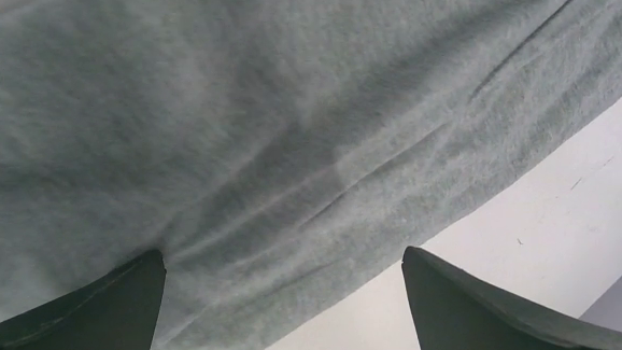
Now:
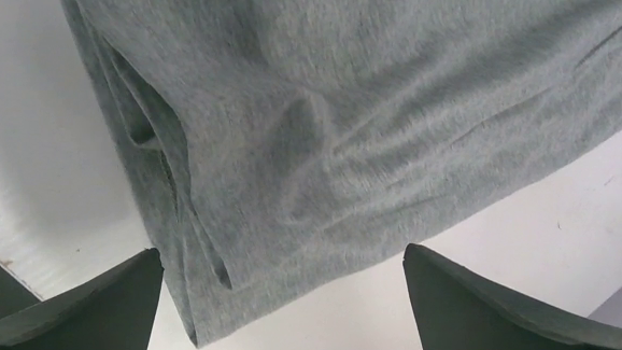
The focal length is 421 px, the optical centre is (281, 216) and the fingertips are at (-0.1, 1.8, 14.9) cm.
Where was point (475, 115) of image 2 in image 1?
[334, 184]
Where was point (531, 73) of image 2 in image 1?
[390, 126]
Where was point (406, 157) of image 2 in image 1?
[232, 254]
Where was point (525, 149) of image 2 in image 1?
[438, 189]
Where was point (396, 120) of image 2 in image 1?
[209, 217]
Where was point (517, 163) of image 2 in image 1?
[428, 207]
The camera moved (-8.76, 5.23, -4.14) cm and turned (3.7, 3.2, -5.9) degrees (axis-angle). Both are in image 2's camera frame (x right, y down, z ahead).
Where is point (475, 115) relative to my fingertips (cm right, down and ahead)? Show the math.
Same point in image 1: (334, 184)
Lens distortion: small
Without the rotation = (334, 184) rotated by (-3.7, -3.2, 5.9) degrees = (312, 216)
Parallax in x = 312 - 475 = -163 px
Pixels from centre = 312 - 281 = 31 px
Depth = (focal length * move right - pixels from centre * move ahead) / parallax = (421 * (-8.76) - 31 * (-4.14)) / (-163) = (-3687.96 - (-128.34)) / (-163) = -3559.62 / (-163) = 21.8 cm
Right of the camera = (x - centre x) * depth / focal length = (475 - 281) * 21.8 / 421 = 10.0 cm
Down from the camera = (y - centre y) * depth / focal length = (115 - 216) * 21.8 / 421 = -5.2 cm
From the fingertips = (right, down, depth) - fingertips = (10.0, -5.2, 21.8) - (-0.1, 1.8, 14.9) = (10.1, -7.0, 6.9) cm
If I closed now, would that point be between the fingertips? no
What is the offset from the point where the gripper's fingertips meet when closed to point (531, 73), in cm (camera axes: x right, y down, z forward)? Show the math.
Same point in image 1: (390, 126)
Lens distortion: small
Without the rotation = (390, 126) rotated by (-3.7, -3.2, 5.9) degrees = (371, 165)
Parallax in x = 371 - 531 = -160 px
Pixels from centre = 371 - 281 = 90 px
Depth = (focal length * move right - pixels from centre * move ahead) / parallax = (421 * (-8.76) - 90 * (-4.14)) / (-160) = (-3687.96 - (-372.6)) / (-160) = -3315.36 / (-160) = 20.7 cm
Right of the camera: about 12.4 cm
Down from the camera: about -7.1 cm
From the fingertips = (right, down, depth) - fingertips = (12.4, -7.1, 20.7) - (-0.1, 1.8, 14.9) = (12.5, -8.9, 5.8) cm
If I closed now, would that point be between the fingertips? no
